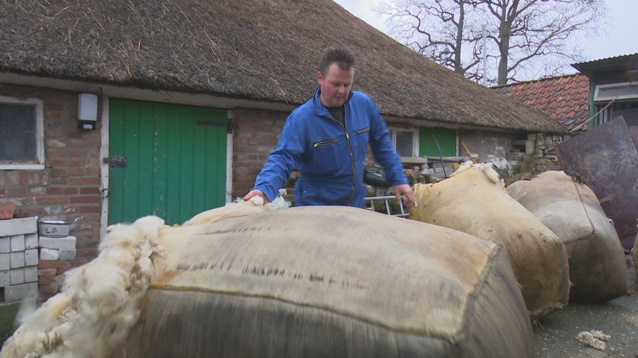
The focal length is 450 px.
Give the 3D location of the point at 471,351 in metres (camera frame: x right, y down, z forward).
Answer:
(0.33, 0.37, 0.96)

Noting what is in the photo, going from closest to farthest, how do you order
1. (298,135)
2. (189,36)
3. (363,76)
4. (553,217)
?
(298,135), (553,217), (189,36), (363,76)

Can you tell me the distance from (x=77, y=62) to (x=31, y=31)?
0.53 m

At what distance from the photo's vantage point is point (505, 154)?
10.2 meters

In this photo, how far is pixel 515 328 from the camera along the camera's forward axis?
3.85 ft

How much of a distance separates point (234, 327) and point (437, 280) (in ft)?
1.60

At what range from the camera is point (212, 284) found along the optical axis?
1.10 metres

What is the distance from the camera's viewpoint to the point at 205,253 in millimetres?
1187

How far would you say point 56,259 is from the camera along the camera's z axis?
4.09 metres

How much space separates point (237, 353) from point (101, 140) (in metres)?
4.31

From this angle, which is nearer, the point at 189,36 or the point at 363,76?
the point at 189,36

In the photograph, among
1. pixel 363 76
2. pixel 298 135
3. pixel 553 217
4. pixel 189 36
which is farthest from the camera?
pixel 363 76

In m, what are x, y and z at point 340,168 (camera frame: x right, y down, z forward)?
(0.13, -0.06, 2.72)

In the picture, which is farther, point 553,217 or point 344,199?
point 553,217

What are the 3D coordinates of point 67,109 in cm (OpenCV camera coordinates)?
(-252, -69, 446)

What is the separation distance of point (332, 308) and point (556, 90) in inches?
561

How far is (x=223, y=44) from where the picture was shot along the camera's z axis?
5.86 meters

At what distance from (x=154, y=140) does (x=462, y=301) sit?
4714 millimetres

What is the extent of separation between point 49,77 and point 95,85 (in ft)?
1.65

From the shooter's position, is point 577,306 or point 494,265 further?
point 577,306

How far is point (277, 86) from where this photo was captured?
17.9 ft

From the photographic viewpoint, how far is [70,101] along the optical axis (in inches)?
176

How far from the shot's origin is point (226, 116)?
18.4ft
